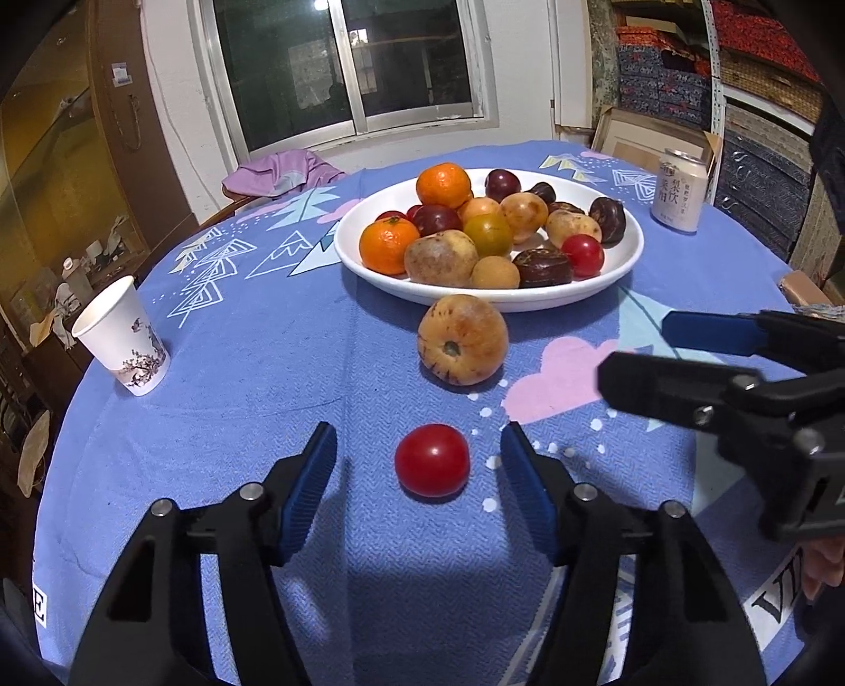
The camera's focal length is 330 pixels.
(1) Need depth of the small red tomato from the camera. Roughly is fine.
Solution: approximately 12 cm
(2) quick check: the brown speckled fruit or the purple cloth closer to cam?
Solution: the brown speckled fruit
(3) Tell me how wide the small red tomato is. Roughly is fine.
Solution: approximately 3 cm
